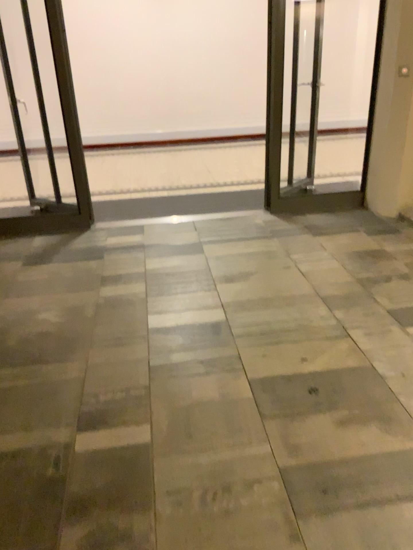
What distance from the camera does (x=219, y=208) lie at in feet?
14.8

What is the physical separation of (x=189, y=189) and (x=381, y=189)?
6.46 feet

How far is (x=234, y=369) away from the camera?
223 centimetres

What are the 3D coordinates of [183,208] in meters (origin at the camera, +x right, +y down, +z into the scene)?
(-0.22, -0.60, 4.52)

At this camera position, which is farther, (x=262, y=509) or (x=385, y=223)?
(x=385, y=223)

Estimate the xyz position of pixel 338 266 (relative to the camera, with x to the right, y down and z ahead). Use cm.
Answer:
(93, -2, 324)

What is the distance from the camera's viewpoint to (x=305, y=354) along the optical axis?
2326mm

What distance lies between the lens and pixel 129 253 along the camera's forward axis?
3.61 m

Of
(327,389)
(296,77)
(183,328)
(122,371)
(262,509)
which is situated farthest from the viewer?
(296,77)

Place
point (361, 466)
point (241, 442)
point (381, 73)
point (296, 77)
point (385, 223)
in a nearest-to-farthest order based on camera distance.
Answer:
point (361, 466)
point (241, 442)
point (381, 73)
point (385, 223)
point (296, 77)

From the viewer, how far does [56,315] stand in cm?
277

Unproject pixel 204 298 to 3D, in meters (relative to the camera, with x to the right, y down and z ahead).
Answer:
(-0.01, 0.19, 2.90)

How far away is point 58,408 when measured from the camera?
6.63 ft

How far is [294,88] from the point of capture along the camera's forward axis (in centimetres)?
462

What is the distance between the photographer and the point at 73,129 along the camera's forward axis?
388 cm

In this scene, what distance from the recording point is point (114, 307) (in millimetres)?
2838

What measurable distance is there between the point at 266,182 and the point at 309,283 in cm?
165

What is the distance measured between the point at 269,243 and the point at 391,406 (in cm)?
192

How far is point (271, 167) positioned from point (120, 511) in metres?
3.46

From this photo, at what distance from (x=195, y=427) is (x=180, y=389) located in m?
0.26

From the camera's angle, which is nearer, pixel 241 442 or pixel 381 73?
pixel 241 442

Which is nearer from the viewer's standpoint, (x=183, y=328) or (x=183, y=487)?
(x=183, y=487)

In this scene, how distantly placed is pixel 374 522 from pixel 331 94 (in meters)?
4.19
